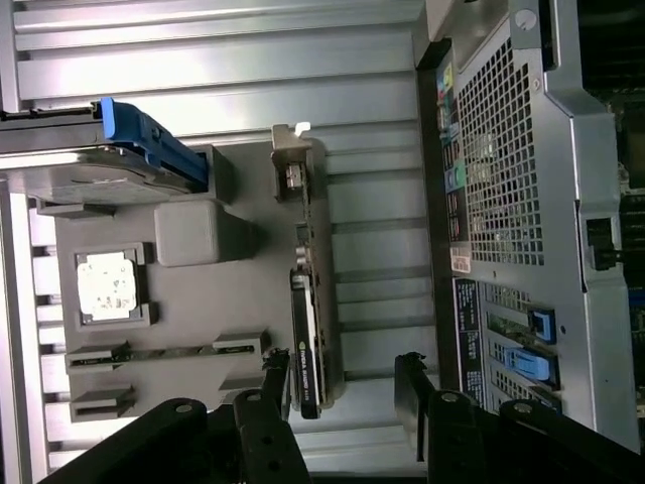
Depth estimate for pixel (478, 146), please.
A: 41.9 centimeters
B: 23.7 centimeters
Answer: B
Straight-line distance, pixel (251, 25) to pixel (116, 257)?
A: 21.2 centimeters
B: 12.2 centimeters
Answer: A
I want to know how far pixel (116, 257) is from the camera.
A: 29.8 centimeters
B: 59.0 centimeters
Answer: A
Which object, pixel (95, 459) or pixel (327, 103), has more distance to the camera?
A: pixel (95, 459)
B: pixel (327, 103)
Answer: B
